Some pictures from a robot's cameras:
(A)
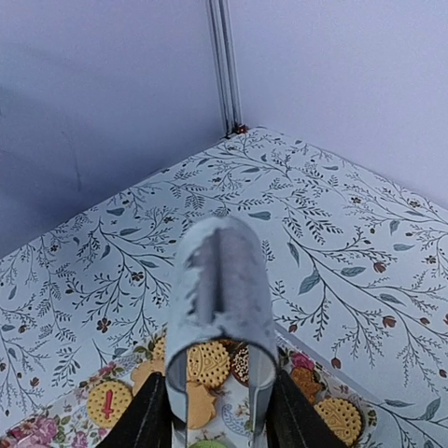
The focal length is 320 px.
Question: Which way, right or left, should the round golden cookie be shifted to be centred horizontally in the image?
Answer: Right.

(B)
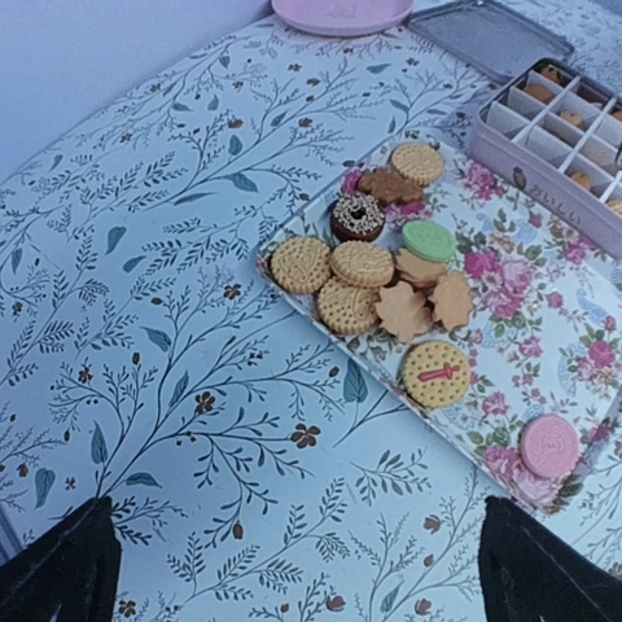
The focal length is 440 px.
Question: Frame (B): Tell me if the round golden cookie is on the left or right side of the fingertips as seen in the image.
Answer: Right.

